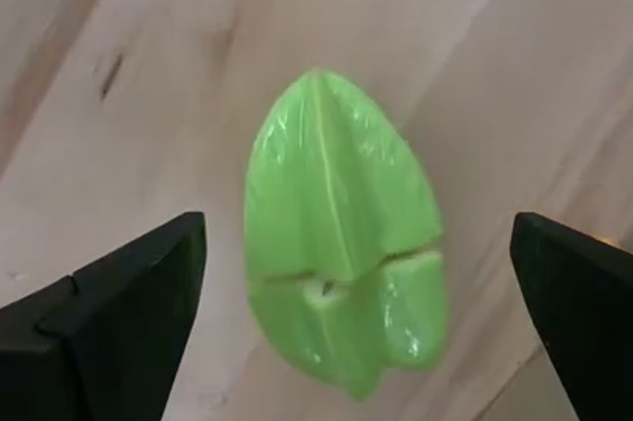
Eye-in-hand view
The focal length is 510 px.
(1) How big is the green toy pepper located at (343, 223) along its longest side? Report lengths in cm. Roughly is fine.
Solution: 8 cm.
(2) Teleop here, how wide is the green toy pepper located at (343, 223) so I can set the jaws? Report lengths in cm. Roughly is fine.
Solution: 5 cm.
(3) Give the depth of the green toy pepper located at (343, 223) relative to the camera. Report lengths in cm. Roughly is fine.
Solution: 11 cm.
